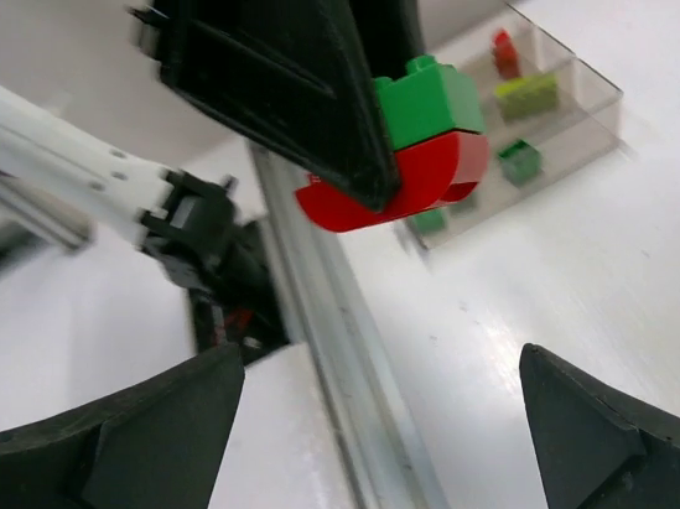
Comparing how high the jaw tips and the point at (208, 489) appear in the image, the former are higher.
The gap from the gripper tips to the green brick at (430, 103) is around 3.0 in.
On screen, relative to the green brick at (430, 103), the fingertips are lower.
